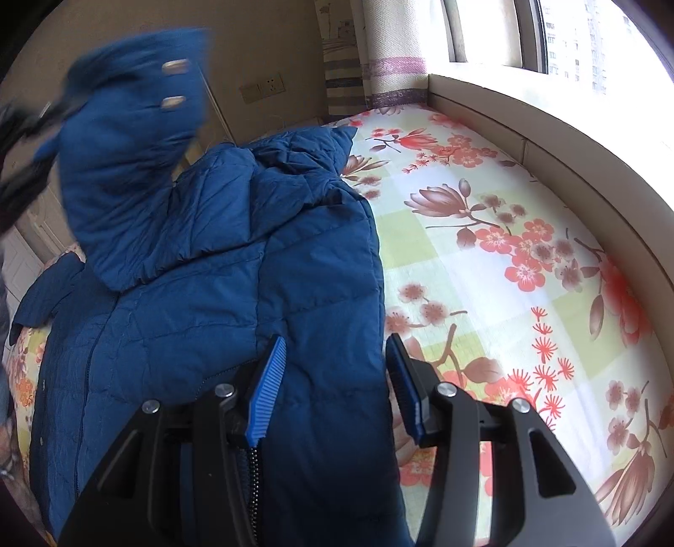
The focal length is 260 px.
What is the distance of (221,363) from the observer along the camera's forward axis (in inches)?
4.72

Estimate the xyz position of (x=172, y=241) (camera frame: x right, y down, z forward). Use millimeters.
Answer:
(-136, -30, 184)

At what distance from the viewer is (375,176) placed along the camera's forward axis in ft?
0.78

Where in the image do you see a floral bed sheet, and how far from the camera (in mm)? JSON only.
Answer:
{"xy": [484, 252], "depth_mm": 151}

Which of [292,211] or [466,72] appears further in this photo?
[466,72]

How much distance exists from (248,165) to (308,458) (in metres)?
0.25

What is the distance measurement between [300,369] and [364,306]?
0.04m

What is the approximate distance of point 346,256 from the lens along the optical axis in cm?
14.8

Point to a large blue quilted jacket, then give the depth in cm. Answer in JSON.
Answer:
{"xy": [210, 294], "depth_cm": 15.3}

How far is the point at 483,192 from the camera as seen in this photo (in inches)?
7.35

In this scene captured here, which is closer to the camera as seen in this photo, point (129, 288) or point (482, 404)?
point (482, 404)

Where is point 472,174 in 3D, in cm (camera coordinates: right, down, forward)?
(12.7, -9.5, 20.5)

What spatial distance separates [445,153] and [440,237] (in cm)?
13.4

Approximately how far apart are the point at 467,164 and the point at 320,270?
18.9cm

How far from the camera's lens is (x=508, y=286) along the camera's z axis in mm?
132

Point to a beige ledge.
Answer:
[547,126]

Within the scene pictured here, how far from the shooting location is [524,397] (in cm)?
9.2

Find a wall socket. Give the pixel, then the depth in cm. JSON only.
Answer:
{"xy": [269, 86], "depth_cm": 79.8}

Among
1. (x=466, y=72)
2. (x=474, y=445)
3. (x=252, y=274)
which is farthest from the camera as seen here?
(x=466, y=72)

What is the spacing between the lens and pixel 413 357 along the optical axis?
0.401ft

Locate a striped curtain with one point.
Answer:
[391, 55]

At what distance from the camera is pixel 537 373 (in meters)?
0.10
